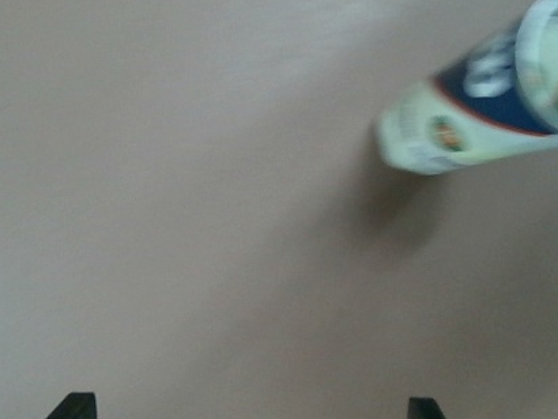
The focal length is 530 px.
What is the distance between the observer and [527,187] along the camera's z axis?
47.8 centimetres

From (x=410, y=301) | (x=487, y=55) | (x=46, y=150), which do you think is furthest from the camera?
(x=410, y=301)

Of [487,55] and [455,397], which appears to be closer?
[487,55]

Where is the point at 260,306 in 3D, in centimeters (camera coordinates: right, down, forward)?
(-1.5, 8.0, 43.2)

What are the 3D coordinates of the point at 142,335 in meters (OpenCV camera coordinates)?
(-0.108, 0.100, 0.415)

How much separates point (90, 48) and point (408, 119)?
0.250 m

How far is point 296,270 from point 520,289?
0.211 m

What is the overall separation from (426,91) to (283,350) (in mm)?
232

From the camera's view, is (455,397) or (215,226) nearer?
(215,226)

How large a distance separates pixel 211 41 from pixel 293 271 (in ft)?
0.650

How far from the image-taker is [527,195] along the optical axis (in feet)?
1.568

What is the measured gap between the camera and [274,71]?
1.435ft

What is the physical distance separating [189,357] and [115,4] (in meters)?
0.284

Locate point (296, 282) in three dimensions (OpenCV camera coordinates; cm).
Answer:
(1.4, 6.1, 43.7)

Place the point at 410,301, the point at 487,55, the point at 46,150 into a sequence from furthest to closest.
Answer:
1. the point at 410,301
2. the point at 46,150
3. the point at 487,55

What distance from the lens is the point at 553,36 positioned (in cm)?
30.8

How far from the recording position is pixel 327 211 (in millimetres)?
443

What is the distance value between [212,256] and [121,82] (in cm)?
15.4

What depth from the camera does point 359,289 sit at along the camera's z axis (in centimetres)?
44.7

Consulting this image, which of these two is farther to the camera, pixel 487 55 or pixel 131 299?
pixel 131 299

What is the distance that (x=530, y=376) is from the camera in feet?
1.559

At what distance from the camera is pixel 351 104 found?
1.472 feet

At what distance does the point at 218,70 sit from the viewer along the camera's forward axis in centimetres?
42.9
